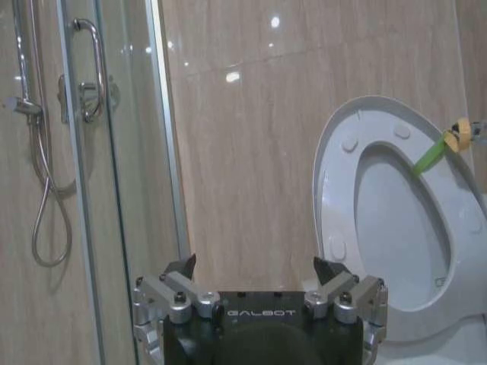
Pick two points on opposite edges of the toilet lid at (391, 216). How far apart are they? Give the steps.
Actual span ≈ 37.6 cm
Edge pixels: (318, 248), (474, 182)
Apparent span = sqrt((474 - 318)^2 + (248 - 182)^2) = 169 px
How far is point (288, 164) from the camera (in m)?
0.912
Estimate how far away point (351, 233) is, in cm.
56.7
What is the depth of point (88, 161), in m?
0.489
